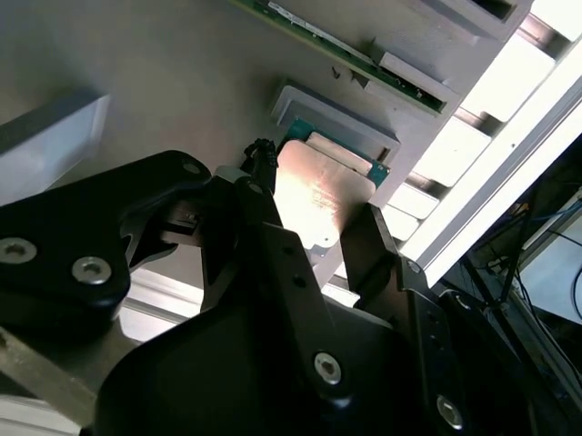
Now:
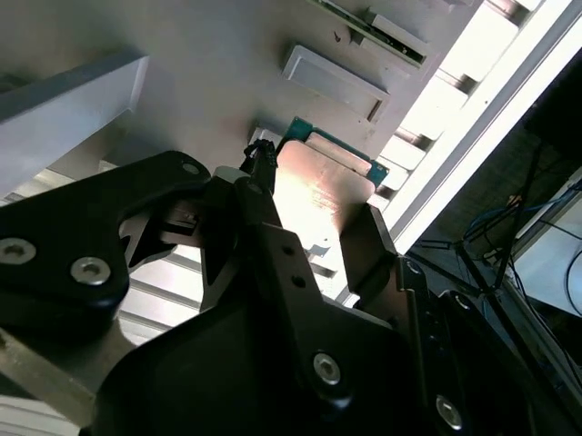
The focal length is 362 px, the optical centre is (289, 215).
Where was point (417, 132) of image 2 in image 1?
[429, 177]
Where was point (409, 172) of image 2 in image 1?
[420, 221]
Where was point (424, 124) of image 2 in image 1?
[438, 170]
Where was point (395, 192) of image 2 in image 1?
[403, 242]
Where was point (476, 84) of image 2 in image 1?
[502, 124]
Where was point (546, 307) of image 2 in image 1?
[551, 317]
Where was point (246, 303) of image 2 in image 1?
on the gripper
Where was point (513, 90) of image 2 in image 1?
[545, 132]
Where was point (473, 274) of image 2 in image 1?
[477, 284]
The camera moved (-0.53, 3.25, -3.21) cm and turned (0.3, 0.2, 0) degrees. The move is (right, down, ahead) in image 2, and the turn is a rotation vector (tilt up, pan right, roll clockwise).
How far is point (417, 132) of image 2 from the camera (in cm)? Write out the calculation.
Match in image 1: (429, 177)
Lens distortion: small
Without the rotation = (429, 177) rotated by (-0.3, -0.2, 0) degrees = (427, 179)
Parallax in y = 179 - 132 = 47 px
Pixels from centre = 179 - 215 = -36 px
Depth = (focal length * move down - pixels from centre * move ahead) / parallax = (362 * 3.25 - (-36) * (-3.21)) / 47 = (1176.5 - 115.56) / 47 = 1060.94 / 47 = 22.6 cm
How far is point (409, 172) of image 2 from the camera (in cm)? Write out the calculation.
Match in image 1: (420, 221)
Lens distortion: small
Without the rotation = (420, 221) rotated by (-0.3, -0.2, 0) degrees = (419, 223)
Parallax in y = 223 - 172 = 51 px
Pixels from centre = 223 - 215 = 8 px
Depth = (focal length * move down - pixels from centre * move ahead) / parallax = (362 * 3.25 - 8 * (-3.21)) / 51 = (1176.5 - (-25.68)) / 51 = 1202.18 / 51 = 23.6 cm
